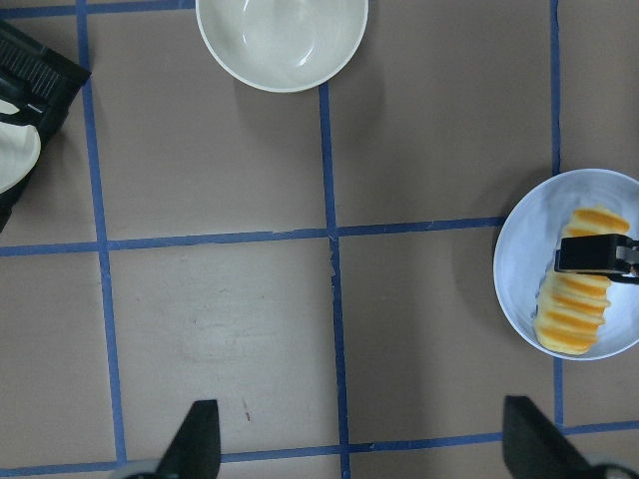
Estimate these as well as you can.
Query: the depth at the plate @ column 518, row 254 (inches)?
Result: Looks like 19.4 in.
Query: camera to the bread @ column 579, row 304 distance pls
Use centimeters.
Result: The camera is 45.6 cm from the bread @ column 579, row 304.
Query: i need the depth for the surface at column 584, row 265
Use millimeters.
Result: It's roughly 381 mm from the lens.
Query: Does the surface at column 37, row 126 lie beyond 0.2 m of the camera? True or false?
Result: true
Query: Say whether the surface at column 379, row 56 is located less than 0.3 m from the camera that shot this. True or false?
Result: false
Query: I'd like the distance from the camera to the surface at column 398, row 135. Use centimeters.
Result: Around 48.2 cm.
